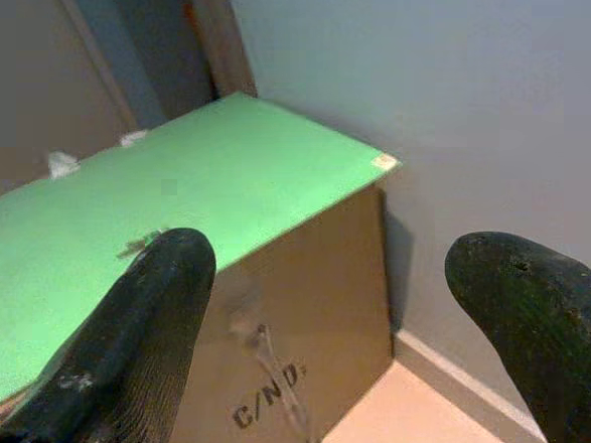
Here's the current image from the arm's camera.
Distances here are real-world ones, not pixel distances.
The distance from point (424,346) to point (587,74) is 57.5 cm.
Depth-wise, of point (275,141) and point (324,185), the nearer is point (324,185).
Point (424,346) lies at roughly 77.5 cm from the camera.
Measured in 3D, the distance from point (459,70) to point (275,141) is 26.9 cm.
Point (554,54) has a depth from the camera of 34.4 cm.
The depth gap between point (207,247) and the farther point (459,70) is 33.0 cm.
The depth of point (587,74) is 33.1 cm.
